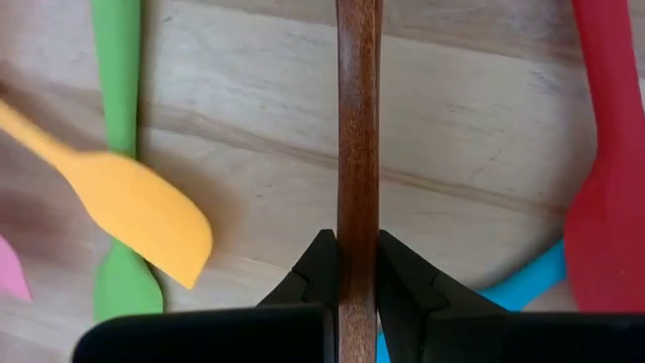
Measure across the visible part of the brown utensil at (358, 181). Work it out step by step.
Real size ≈ 1.1 cm
Edges: (339, 181), (378, 181)
Size in pixels = 378 - 339 = 39 px
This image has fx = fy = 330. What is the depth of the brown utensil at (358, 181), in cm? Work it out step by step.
Depth = focal length * real size / size in pixels = 330 * 1.1 / 39 = 9.3 cm
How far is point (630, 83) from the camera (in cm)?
8.3
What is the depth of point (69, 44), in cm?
12.5
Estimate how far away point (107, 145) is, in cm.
12.8
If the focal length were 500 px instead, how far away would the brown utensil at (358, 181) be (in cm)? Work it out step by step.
Depth = focal length * real size / size in pixels = 500 * 1.1 / 39 = 14.1 cm
